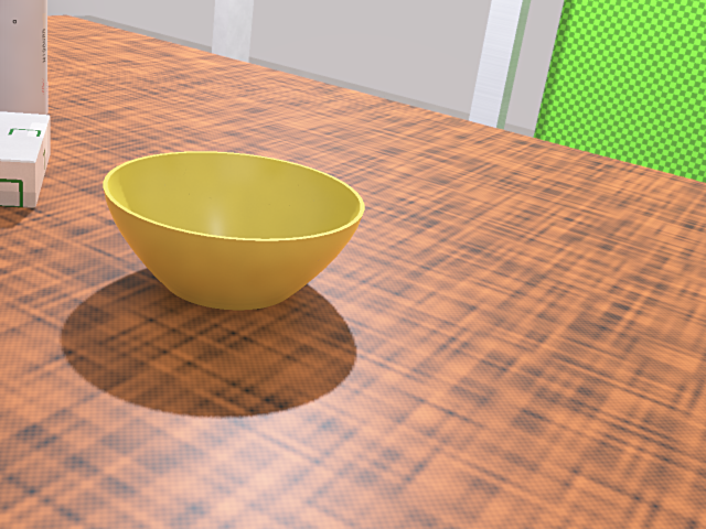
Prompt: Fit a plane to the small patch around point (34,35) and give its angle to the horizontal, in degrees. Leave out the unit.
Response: 90

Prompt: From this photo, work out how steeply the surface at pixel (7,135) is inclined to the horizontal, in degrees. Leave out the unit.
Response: 0

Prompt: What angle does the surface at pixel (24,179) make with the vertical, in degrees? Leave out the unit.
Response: 0

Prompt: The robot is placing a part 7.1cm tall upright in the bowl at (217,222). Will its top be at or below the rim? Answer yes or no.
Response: No

